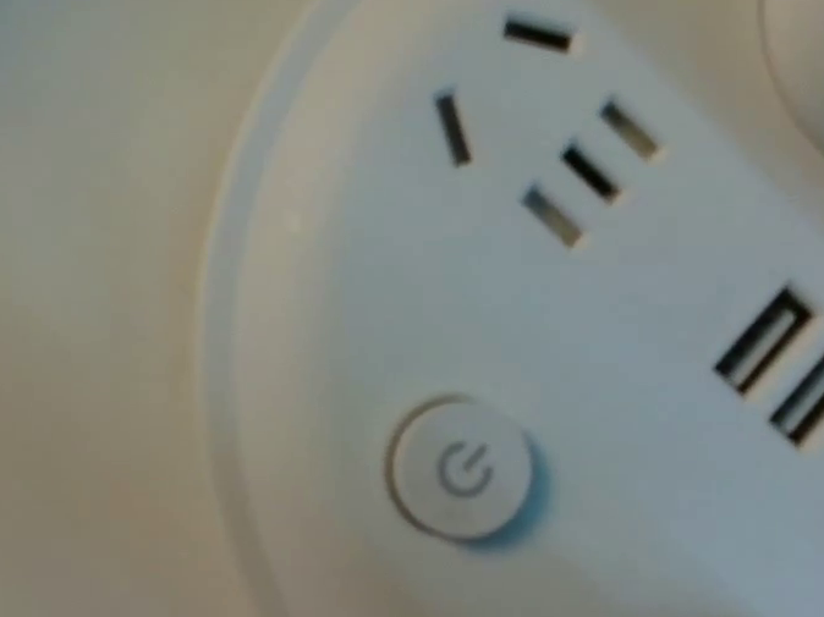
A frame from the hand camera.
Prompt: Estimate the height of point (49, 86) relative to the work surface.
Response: roughly 0.000 meters

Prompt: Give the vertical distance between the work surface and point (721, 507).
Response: roughly 0.030 meters

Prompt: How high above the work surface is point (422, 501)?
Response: roughly 0.031 meters

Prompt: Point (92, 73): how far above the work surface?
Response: roughly 0.000 meters

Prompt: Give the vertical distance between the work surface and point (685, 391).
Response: roughly 0.029 meters

